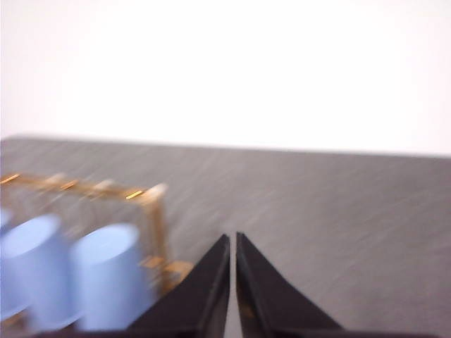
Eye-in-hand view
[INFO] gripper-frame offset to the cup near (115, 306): left 0.10 m / down 0.13 m / forward 0.10 m
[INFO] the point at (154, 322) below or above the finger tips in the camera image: below
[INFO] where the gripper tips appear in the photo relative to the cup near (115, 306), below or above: above
